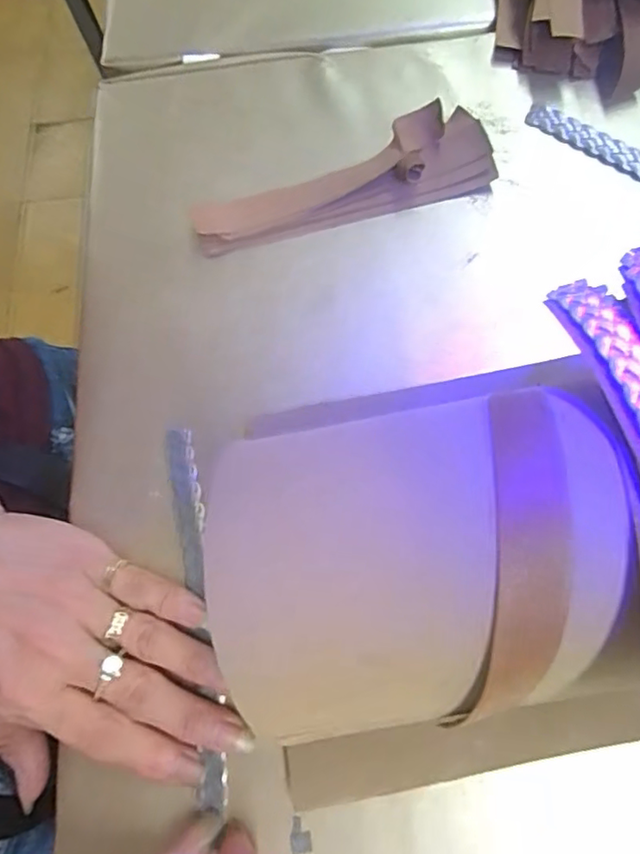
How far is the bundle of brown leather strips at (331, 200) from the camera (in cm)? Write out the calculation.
Edge pixels: (192, 219), (492, 148)
Actual size ~ 16.7 cm
Size in the image = sqrt((492 - 192)**2 + (219 - 148)**2) = 308 px
Focal length ~ 580 px
Depth = focal length * actual size / size in the image = 580 * 16.7 / 308 = 31.4 cm
